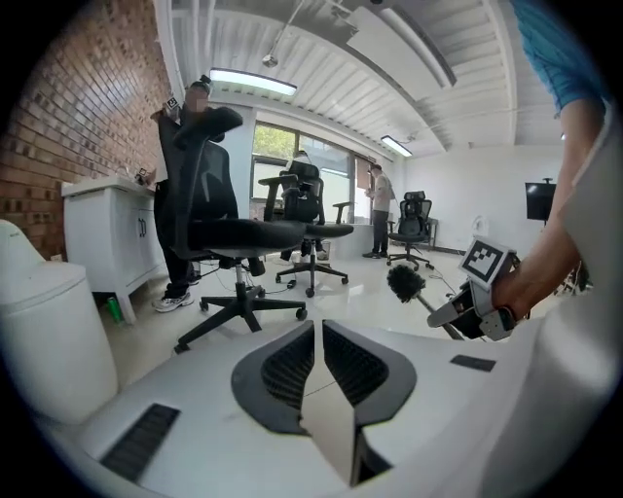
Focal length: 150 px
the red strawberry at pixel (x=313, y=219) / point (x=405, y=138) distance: not visible
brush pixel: (x=407, y=282)
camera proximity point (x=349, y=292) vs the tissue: not in the image
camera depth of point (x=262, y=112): 2.17 m
